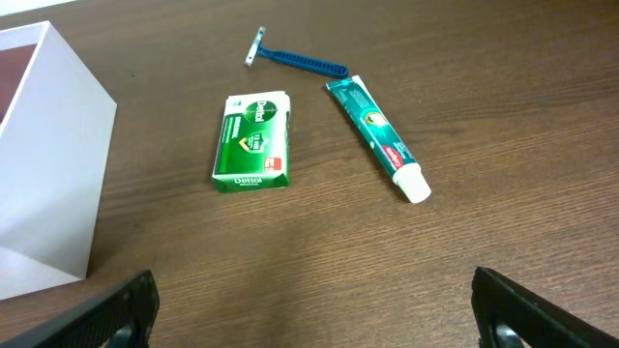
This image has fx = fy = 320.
Pick the item nearer the photo's right edge: the green packet at <252, 145> or the toothpaste tube at <349, 90>? The toothpaste tube
In image pixel coordinates, with x growing rightward, does the green packet at <252, 145> have a smaller x value than the toothpaste tube at <349, 90>? Yes
